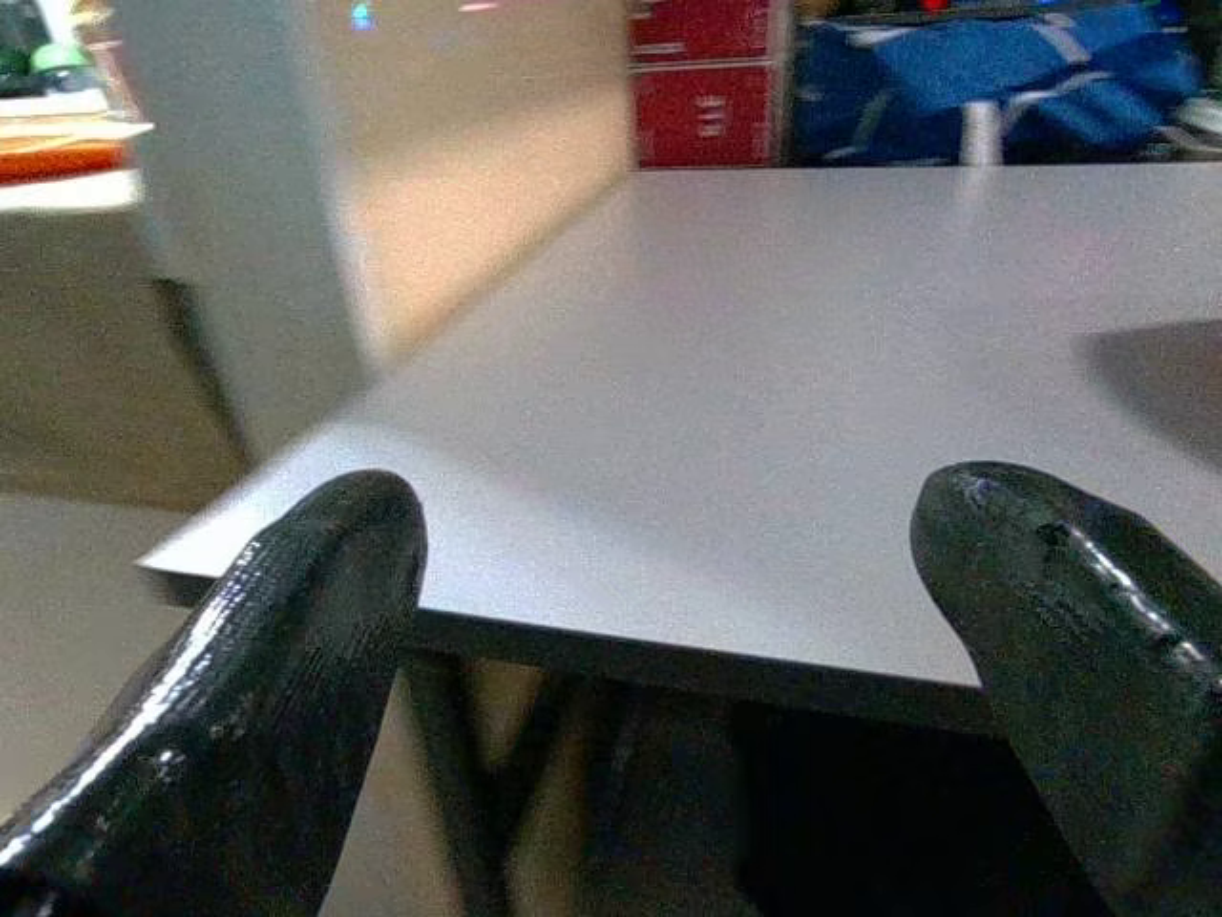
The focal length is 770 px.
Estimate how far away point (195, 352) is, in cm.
38.3
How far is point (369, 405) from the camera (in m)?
0.33
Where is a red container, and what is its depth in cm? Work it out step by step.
Pixel: (701, 115)
Edge pixels: (639, 118), (773, 114)
Size in the image = √((773 − 639)² + (118 − 114)²) = 134 px
True size ≈ 14.0 cm
Depth = focal length × true size ÷ size in the image = 770 × 14.0 ÷ 134 = 80.4 cm
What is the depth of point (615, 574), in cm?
22.8
